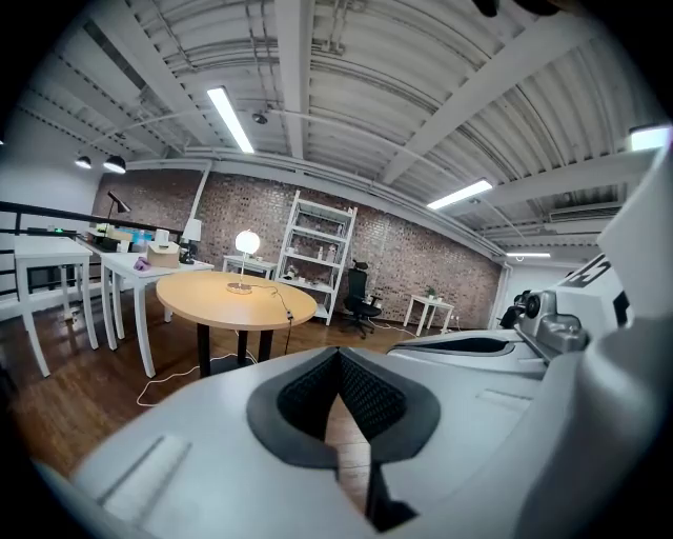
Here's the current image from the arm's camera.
Question: please estimate depth for the point at column 326, row 299
Answer: 10.0 feet.

Question: please estimate depth for the point at column 384, row 302
Answer: 10.9 feet.

Question: please estimate depth for the point at column 221, row 185
Answer: 8.7 feet.

Question: please estimate depth for the point at column 199, row 277
Answer: 2.9 feet.

